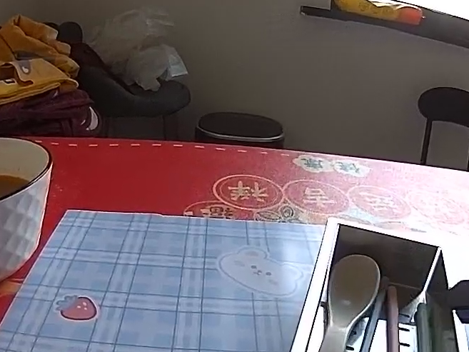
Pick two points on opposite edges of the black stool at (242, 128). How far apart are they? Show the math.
Physical size ≈ 22.2 cm
Endpoints: (197, 125), (283, 132)
Apparent size = √((283 − 197)² + (132 − 125)²) = 86 px
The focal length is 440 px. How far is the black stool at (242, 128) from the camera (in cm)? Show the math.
Distance = focal length × physical size / apparent size = 440 × 22.2 / 86 = 113.6 cm
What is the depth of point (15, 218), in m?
0.26
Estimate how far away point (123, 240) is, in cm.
35.0
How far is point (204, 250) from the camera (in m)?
0.35
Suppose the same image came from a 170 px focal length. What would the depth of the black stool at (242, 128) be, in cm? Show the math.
Distance = focal length × physical size / apparent size = 170 × 22.2 / 86 = 43.9 cm
